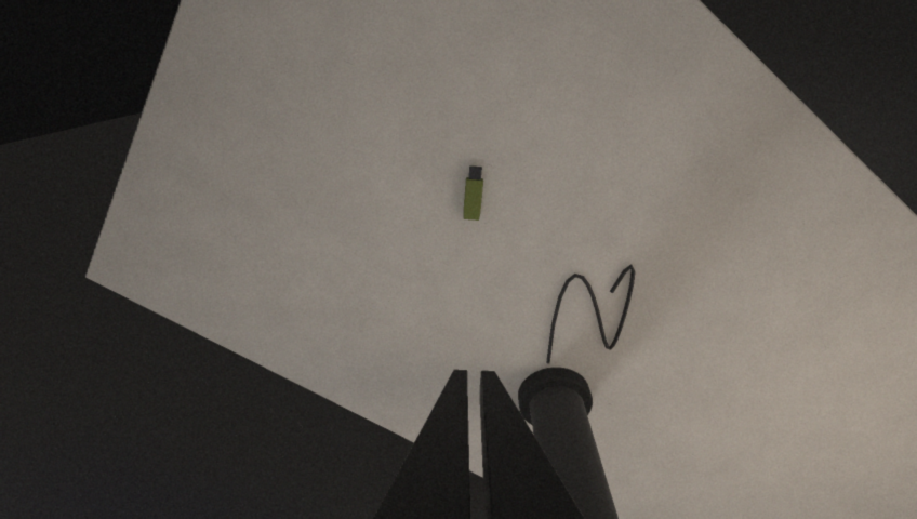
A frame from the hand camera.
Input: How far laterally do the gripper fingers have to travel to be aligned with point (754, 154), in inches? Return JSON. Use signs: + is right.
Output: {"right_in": 10.5}
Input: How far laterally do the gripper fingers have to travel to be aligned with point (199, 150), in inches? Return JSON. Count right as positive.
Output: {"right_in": -10.2}
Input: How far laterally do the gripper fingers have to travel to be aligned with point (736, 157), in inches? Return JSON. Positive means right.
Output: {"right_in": 9.9}
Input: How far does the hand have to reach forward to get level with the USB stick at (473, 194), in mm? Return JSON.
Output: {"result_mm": 264}
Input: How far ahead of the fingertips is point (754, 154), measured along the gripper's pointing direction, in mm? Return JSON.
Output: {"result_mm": 266}
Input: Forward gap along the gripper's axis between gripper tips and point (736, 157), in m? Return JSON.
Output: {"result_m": 0.267}
